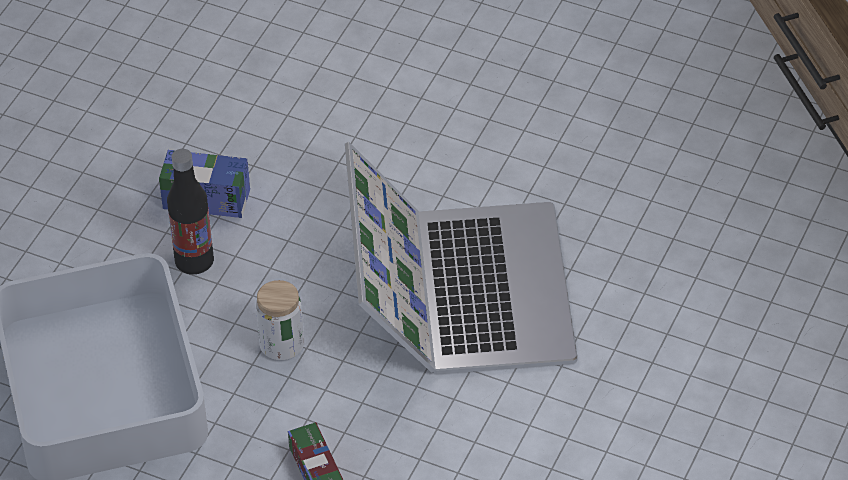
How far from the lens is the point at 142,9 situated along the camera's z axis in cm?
472.8

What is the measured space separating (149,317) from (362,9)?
2.395ft

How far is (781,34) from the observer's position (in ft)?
14.257

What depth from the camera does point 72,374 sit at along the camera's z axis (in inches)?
165.82

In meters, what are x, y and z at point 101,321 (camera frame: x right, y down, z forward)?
(-0.483, 0.122, 4.278)

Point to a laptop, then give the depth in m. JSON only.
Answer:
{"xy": [460, 278], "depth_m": 4.308}

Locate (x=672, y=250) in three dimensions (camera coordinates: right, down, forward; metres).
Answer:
(0.379, 0.016, 4.354)

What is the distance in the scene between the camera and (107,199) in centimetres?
444.7

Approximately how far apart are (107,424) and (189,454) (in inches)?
5.25

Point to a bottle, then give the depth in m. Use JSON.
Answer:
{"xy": [189, 217], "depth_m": 4.244}

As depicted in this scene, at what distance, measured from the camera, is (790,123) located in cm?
452.6

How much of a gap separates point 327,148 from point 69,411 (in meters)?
0.638

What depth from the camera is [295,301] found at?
4.151 m

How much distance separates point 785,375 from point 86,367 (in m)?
1.029

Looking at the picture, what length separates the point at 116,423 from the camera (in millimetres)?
4149

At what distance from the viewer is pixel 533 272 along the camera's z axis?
4.314 m

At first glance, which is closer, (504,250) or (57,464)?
(57,464)
